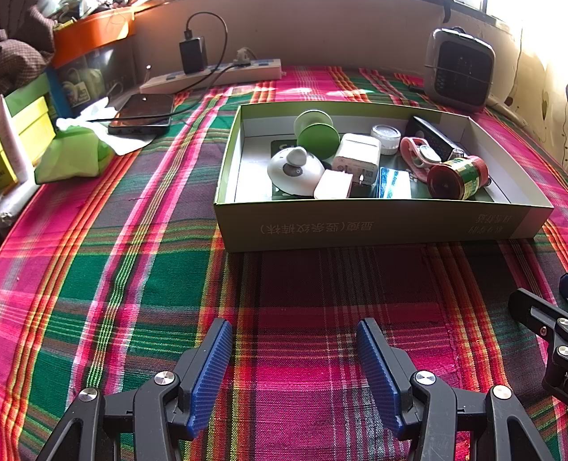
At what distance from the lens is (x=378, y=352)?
84 mm

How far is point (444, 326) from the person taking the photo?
116 millimetres

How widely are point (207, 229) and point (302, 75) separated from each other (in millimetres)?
392

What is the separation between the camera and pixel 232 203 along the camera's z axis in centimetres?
12.7

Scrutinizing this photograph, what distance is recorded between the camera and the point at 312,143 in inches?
7.91

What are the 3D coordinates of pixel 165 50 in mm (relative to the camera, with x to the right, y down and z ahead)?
(-275, -426, 495)

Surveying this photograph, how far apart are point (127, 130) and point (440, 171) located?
0.303 meters

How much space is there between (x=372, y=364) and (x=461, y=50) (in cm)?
45.1

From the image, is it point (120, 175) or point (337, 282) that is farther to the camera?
point (120, 175)

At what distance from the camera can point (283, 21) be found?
0.455 m

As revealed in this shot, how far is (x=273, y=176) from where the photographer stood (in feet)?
0.569

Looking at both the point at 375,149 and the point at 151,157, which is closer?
the point at 375,149

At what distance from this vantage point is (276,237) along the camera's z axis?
0.474ft

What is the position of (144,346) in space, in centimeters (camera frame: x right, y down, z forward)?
(-7.1, 5.6, 11.6)

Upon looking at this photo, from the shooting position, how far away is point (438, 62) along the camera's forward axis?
314 mm

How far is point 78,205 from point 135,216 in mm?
83

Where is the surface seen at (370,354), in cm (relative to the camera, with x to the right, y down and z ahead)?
(3.1, 4.5, 8.9)

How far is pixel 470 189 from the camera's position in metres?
0.160

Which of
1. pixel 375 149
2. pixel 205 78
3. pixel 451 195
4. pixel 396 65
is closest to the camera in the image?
pixel 451 195

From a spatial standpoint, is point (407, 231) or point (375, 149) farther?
point (375, 149)

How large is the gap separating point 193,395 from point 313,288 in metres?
0.084

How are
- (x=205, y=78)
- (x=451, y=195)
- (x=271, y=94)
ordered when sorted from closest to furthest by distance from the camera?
1. (x=451, y=195)
2. (x=271, y=94)
3. (x=205, y=78)

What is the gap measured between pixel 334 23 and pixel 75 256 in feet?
1.946
